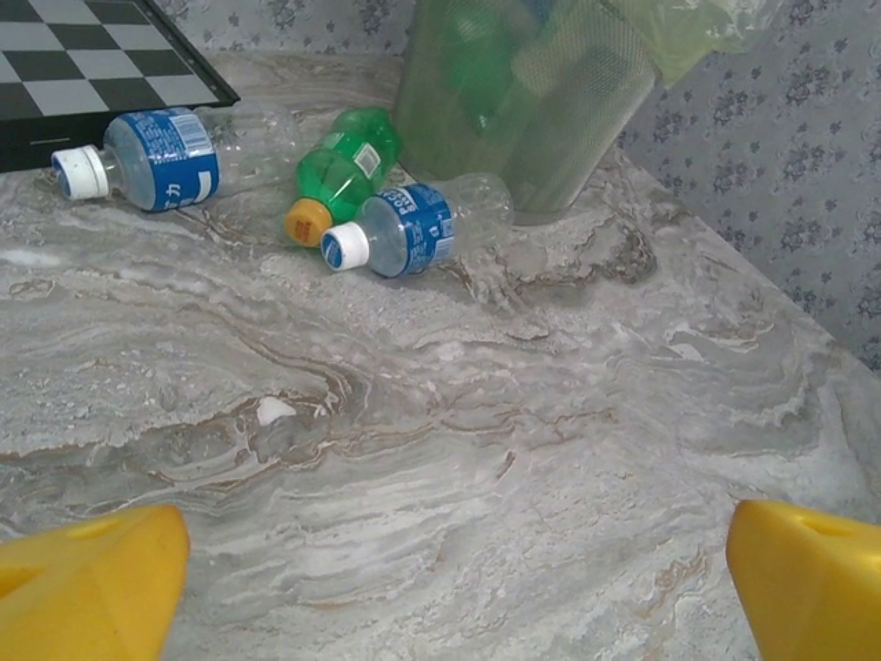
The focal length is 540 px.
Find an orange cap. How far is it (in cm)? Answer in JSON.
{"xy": [307, 219], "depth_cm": 37.0}
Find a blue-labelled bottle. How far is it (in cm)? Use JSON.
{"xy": [408, 227], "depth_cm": 37.6}
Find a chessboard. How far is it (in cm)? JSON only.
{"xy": [84, 62], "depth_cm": 40.0}
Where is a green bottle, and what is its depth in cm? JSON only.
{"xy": [344, 171], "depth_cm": 39.7}
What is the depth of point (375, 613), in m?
0.265
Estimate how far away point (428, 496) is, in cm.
31.4
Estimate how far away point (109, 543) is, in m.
0.075
